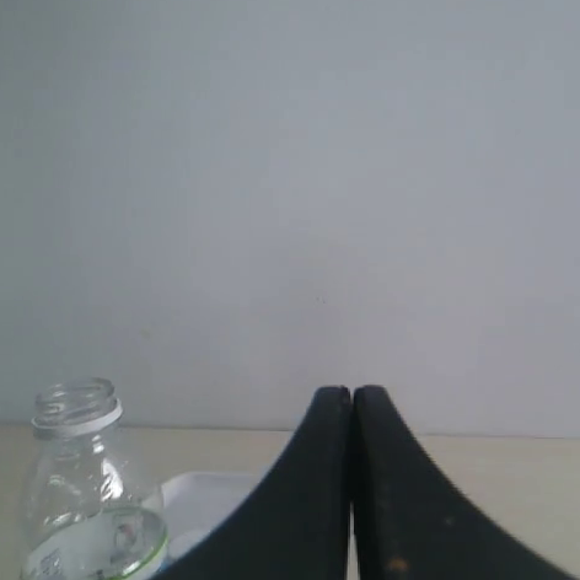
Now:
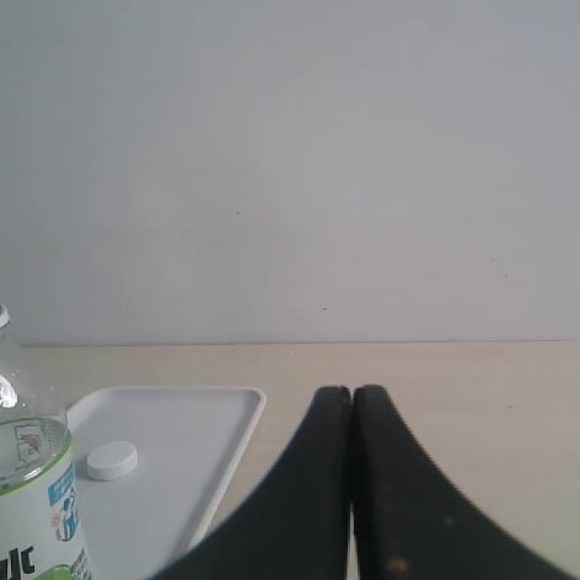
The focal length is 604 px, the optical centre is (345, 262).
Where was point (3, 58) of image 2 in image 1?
[120, 160]
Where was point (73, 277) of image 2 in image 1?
[164, 359]
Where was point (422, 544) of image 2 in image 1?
on the gripper
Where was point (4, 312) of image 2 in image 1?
[118, 406]
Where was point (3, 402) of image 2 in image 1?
[111, 494]
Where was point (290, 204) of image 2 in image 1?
[372, 296]
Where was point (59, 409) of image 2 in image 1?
[158, 501]
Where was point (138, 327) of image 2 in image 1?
[220, 411]
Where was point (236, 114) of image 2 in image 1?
[324, 211]
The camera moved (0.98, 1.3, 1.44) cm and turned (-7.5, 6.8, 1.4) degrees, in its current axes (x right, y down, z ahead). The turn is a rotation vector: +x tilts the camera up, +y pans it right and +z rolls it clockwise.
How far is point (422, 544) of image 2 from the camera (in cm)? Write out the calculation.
Same point in image 1: it moves with the camera, so can't triangulate
Depth ~ 6.5 cm
